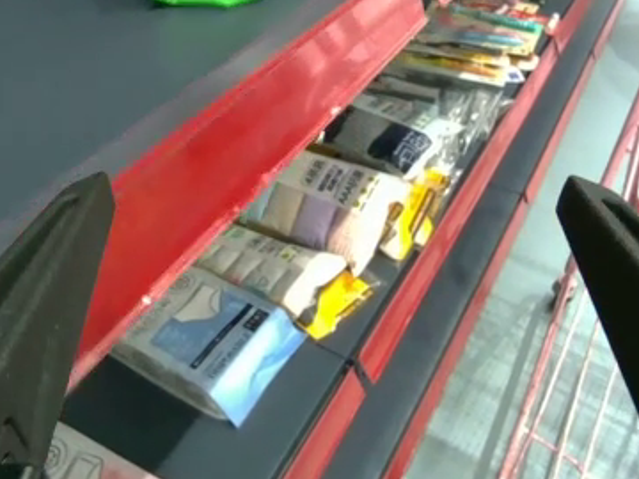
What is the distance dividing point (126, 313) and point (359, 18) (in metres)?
0.190

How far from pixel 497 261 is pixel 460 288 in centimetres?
16.5

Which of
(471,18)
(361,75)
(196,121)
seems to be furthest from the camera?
(471,18)

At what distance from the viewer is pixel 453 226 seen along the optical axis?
827mm

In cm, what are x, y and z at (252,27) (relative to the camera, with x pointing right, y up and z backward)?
(-2.9, 9.1, -24.8)

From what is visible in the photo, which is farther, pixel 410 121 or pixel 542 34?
pixel 542 34

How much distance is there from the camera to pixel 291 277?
664 mm

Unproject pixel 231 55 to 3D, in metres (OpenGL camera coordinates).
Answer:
(-0.035, 0.073, -0.231)

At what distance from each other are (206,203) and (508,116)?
0.859 m

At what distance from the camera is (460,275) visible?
1255mm

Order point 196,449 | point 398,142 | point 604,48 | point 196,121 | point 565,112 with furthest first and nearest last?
point 604,48 → point 565,112 → point 398,142 → point 196,449 → point 196,121

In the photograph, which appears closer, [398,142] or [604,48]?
[398,142]

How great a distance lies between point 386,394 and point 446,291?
276 millimetres

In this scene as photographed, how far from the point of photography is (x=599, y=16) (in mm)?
2118

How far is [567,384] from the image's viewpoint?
1224 mm

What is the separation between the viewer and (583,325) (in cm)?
132.2

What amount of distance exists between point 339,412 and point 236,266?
0.647 ft

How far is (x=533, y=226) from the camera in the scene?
1542 mm

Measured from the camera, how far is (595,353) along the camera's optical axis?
1267mm

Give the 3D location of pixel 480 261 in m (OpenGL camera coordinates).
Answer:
(0.346, -0.047, -1.288)

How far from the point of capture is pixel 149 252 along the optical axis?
0.636 ft

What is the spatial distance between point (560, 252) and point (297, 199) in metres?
0.975

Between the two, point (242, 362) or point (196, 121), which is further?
point (242, 362)
